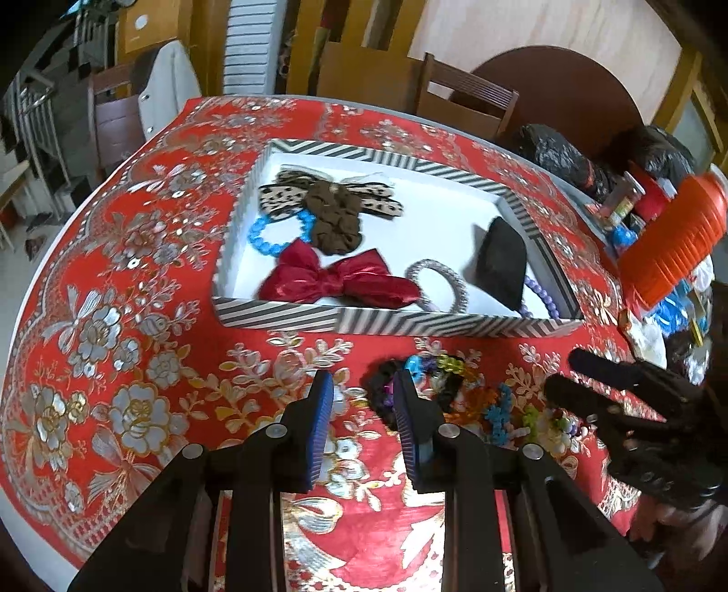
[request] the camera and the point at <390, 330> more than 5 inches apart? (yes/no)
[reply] Yes.
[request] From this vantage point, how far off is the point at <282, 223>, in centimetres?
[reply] About 24.2 centimetres.
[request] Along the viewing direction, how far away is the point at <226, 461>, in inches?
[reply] About 2.6 inches.
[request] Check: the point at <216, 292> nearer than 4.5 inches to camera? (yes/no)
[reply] No.
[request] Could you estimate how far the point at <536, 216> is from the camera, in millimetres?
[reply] About 396 millimetres.
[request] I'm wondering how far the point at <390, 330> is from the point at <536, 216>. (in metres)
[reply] About 0.380 metres.
